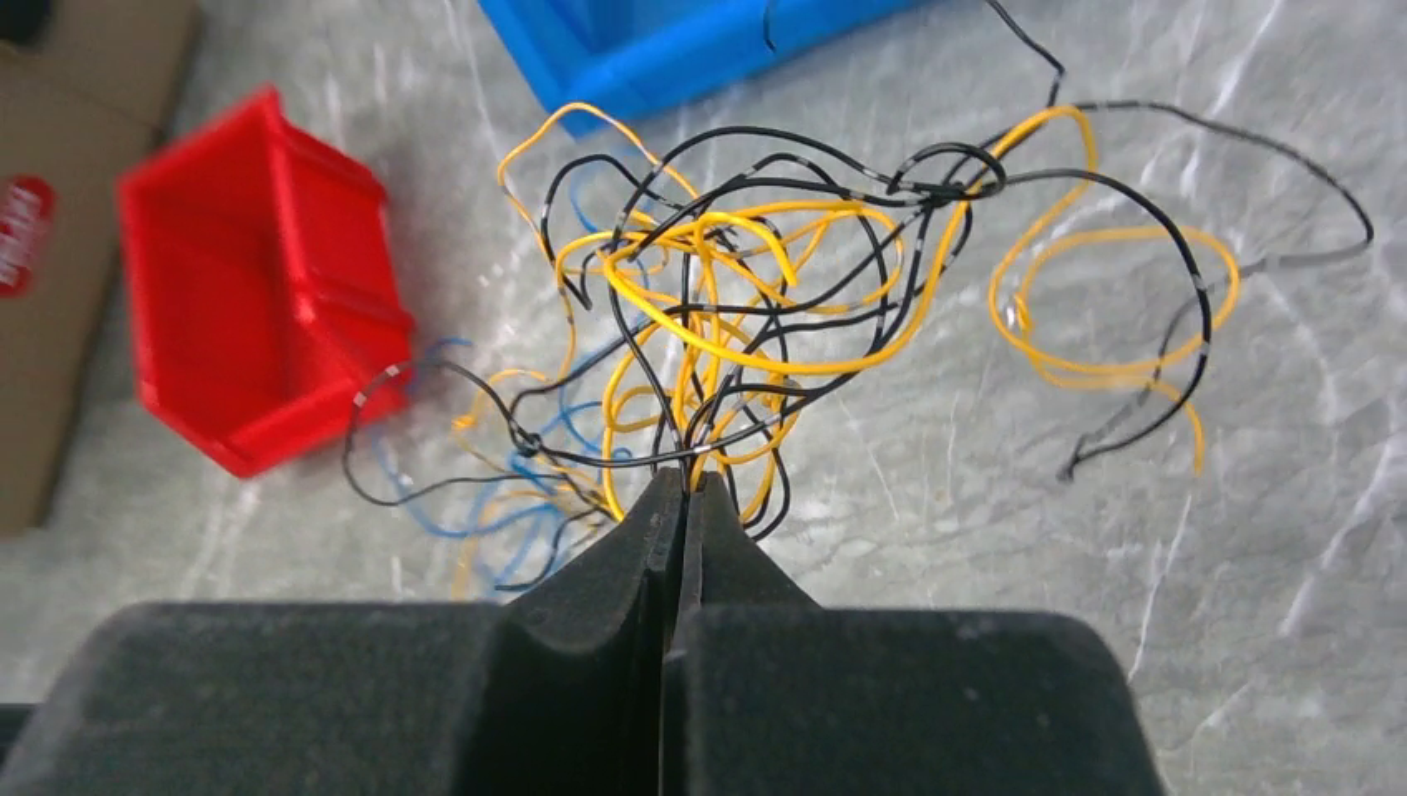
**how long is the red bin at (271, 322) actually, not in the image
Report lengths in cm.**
around 18.7 centimeters

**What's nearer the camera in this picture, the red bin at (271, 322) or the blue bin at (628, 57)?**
the blue bin

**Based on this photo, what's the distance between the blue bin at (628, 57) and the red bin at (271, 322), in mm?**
around 296 millimeters

